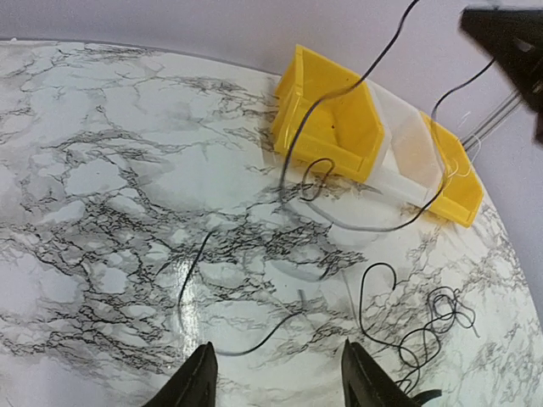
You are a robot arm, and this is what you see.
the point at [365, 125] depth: 13.8 inches.
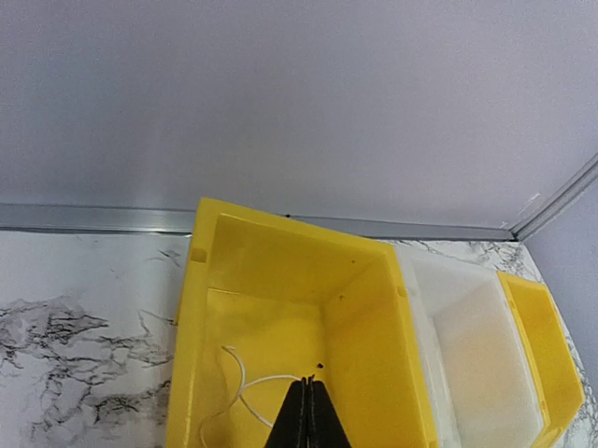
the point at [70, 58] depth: 4.5 inches.
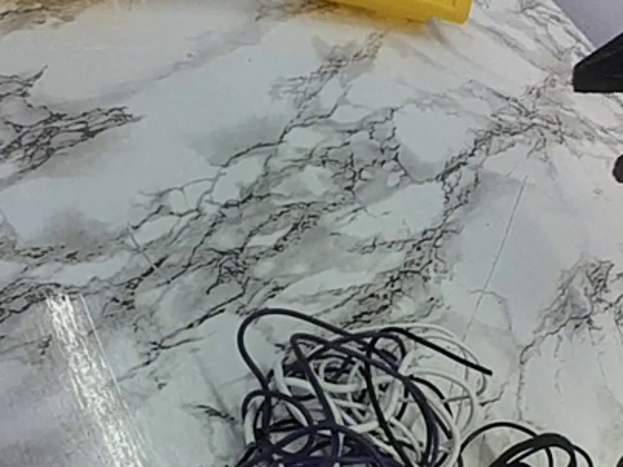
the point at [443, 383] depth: 8.5 inches.
